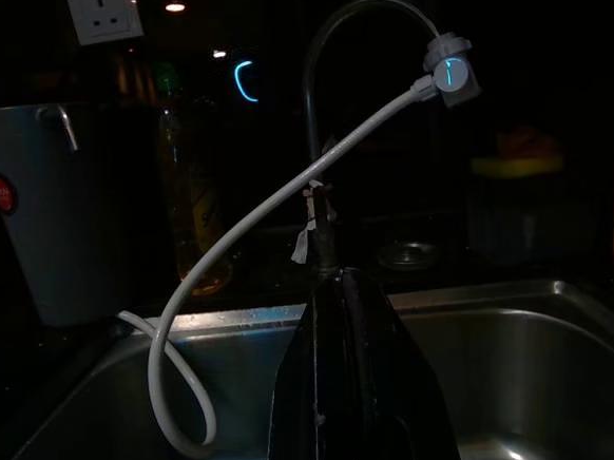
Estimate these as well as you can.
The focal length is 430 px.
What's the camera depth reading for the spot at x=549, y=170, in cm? The distance from the camera to the spot at x=549, y=170 is 46 centimetres.
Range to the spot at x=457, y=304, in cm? Along the camera's viewing axis, the spot at x=457, y=304 is 46 centimetres out.
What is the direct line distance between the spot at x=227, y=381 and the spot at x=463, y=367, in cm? A string stretched from the spot at x=227, y=381 to the spot at x=463, y=367 would measure 26 centimetres.
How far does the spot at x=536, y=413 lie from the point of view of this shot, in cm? The depth of the spot at x=536, y=413 is 44 centimetres.
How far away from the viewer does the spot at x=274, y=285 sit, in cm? Measured from the camera, the spot at x=274, y=285 is 53 centimetres away.
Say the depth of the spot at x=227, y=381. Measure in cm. The spot at x=227, y=381 appears at a camera distance of 48 centimetres.
